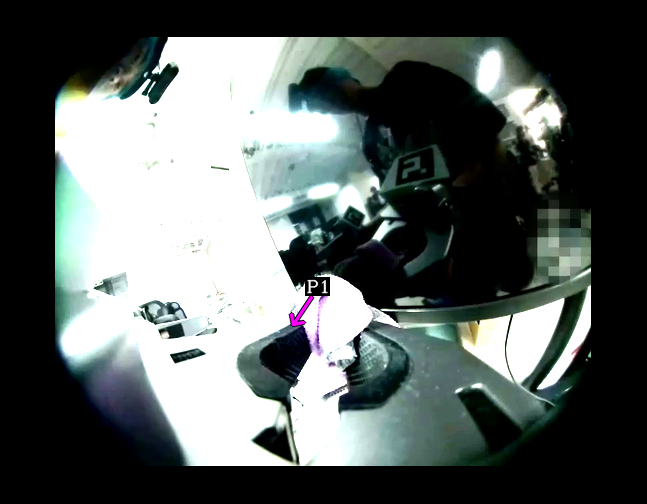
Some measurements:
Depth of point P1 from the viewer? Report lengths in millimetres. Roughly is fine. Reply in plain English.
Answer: 80 mm from the camera.
